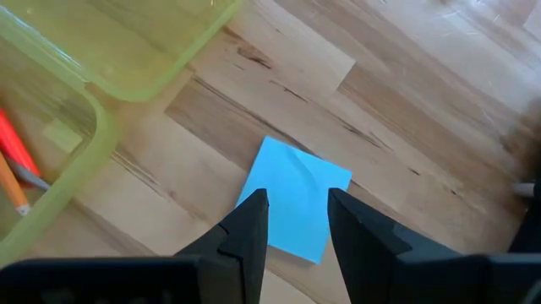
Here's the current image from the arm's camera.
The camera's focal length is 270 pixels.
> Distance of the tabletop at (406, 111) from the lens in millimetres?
236
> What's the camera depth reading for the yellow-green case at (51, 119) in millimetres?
203
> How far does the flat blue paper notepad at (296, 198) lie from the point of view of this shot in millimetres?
215
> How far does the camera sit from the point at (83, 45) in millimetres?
211
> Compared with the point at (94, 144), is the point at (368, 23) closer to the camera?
No.
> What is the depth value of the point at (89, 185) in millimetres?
202
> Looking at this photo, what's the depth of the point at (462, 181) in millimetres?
235
